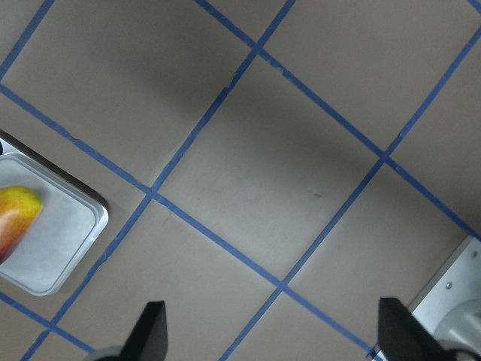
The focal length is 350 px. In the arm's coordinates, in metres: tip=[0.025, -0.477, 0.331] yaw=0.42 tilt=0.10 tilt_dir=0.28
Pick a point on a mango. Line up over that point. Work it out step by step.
Mango: pixel (20, 204)
Where the gripper would land: (229, 192)
Gap right in the picture ≈ -0.240 m
Gap up in the picture ≈ 0.007 m (measured in the arm's xy plane; from this camera angle, the point appears below the landing spot)
Picture right, in the arm's axes = (cos(yaw), sin(yaw)) = (cos(0.42), sin(0.42)) = (0.913, 0.408)
Picture up, in the arm's axes = (-sin(yaw), cos(yaw)) = (-0.408, 0.913)
Move = gap right · picture right + gap up · picture up = -0.240 · (0.913, 0.408) + 0.007 · (-0.408, 0.913) = (-0.222, -0.092) m
New position = tip + move = (0.025, -0.477) + (-0.222, -0.092) = (-0.197, -0.569) m
Distance to move = √((-0.222)² + (-0.092)²) = 0.240 m
Already lined up (within 0.02 m)? 0.240 ≥ 0.02, so no
